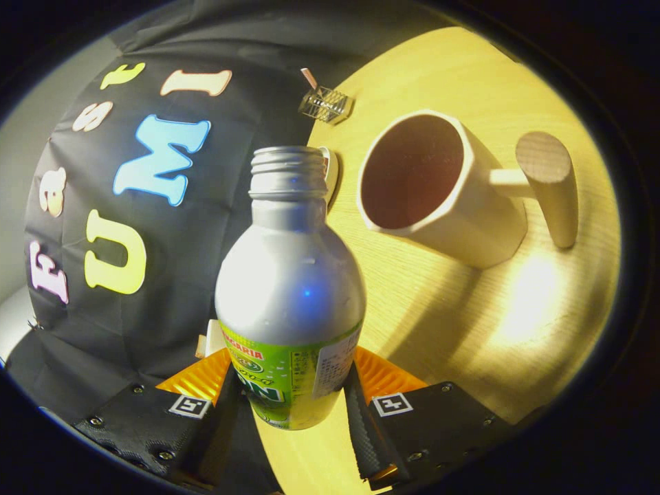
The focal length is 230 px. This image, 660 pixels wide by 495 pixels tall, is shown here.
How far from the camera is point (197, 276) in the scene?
663mm

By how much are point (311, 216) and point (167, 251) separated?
0.750 metres

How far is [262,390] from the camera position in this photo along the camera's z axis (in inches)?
3.37

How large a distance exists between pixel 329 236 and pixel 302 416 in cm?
12.8

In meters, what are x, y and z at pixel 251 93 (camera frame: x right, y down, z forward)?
(-0.260, -0.682, 0.628)

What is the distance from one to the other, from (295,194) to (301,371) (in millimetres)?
79

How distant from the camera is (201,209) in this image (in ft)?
2.107

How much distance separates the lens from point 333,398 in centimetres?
10.9

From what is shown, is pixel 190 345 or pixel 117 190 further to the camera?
pixel 190 345

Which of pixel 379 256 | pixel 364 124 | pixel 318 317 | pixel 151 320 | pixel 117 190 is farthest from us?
pixel 151 320

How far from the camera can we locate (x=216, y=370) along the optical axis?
0.094 meters

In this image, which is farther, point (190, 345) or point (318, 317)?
point (190, 345)

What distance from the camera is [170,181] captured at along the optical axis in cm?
58.4

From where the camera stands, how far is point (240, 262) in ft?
0.250

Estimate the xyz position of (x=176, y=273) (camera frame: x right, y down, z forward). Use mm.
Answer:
(-515, 98, 631)

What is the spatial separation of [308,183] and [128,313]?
928mm

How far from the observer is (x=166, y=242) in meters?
0.606

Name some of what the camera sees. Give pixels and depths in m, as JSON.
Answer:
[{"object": "bottle", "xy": [291, 289], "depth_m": 0.071}, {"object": "table", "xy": [465, 323], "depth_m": 0.171}, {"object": "black cloth wall", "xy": [149, 289], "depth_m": 0.592}]
